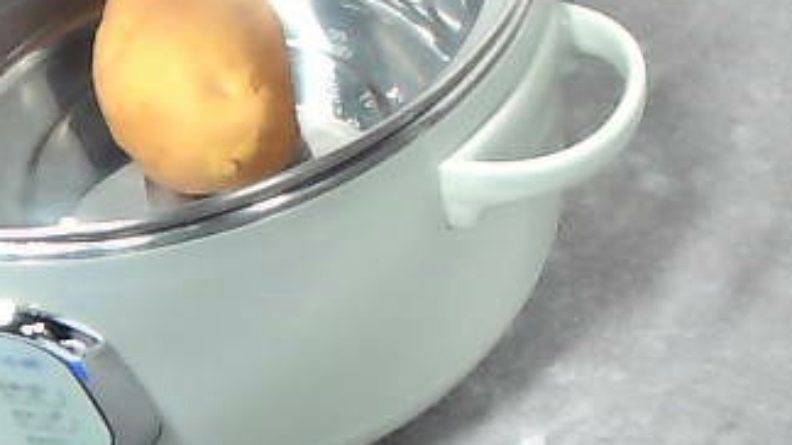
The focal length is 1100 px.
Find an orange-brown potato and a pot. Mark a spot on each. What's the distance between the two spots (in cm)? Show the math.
Orange-brown potato: pixel (194, 86), depth ≈ 33.6 cm
Pot: pixel (35, 311), depth ≈ 26.1 cm
Offset across the image ≈ 7.1 cm
Depth offset = 33.6 - 26.1 = 7.5 cm
Distance = √(offset across the image² + depth offset²) = √(7.1² + 7.5²) = 10.3 cm
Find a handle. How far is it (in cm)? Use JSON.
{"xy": [475, 184], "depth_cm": 27.9}
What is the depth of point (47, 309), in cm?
26.0
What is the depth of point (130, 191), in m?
0.405
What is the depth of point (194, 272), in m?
0.260
